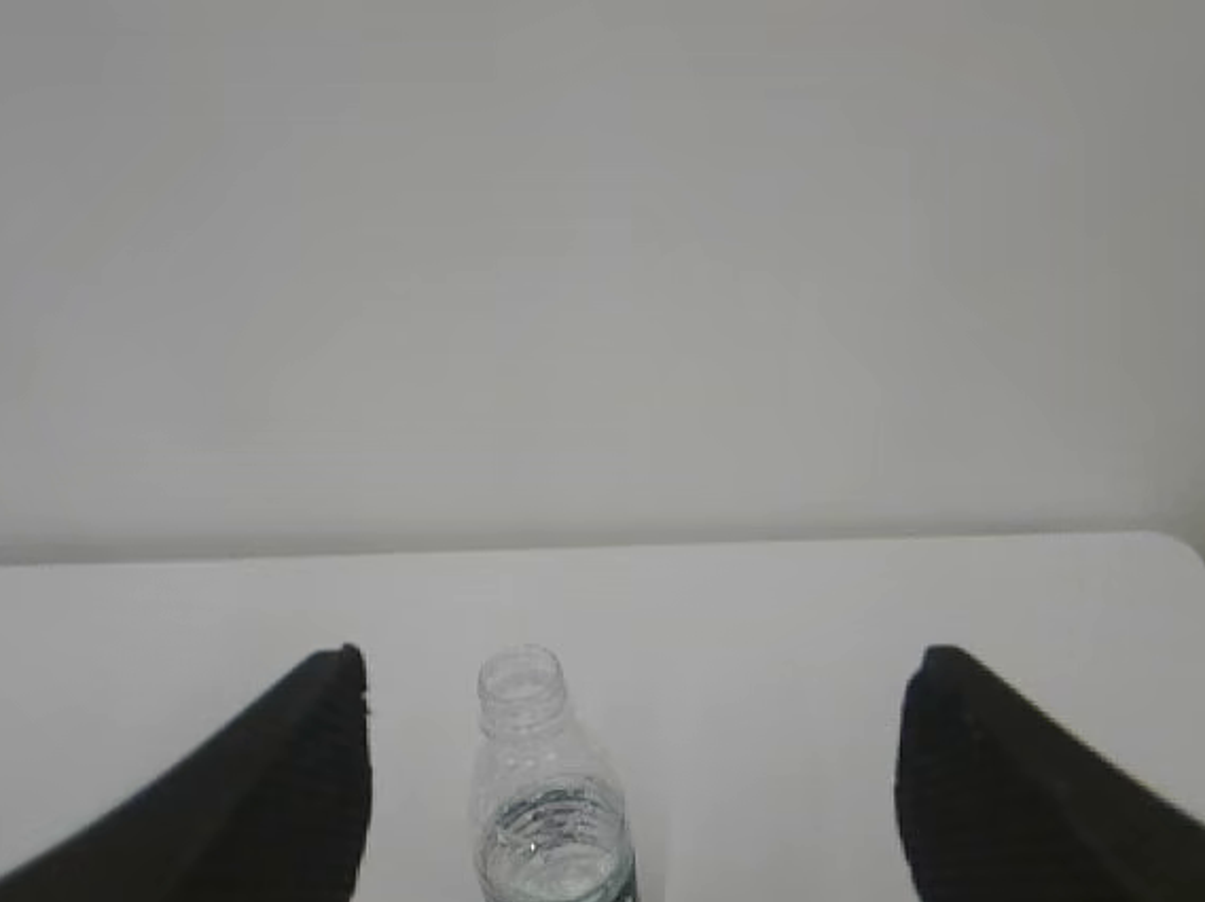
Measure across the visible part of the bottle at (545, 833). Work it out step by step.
True size: about 5.5 cm
Endpoints: (476, 845), (628, 819)
Size in the image = sqrt((628 - 476)^2 + (845 - 819)^2) = 154 px
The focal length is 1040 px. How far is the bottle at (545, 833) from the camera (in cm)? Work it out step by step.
Depth = focal length * true size / size in the image = 1040 * 5.5 / 154 = 37.1 cm
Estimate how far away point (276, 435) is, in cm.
68.9
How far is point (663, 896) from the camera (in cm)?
46.9
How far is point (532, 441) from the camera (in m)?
0.678
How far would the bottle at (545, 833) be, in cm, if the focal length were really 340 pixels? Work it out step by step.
Depth = focal length * true size / size in the image = 340 * 5.5 / 154 = 12.1 cm
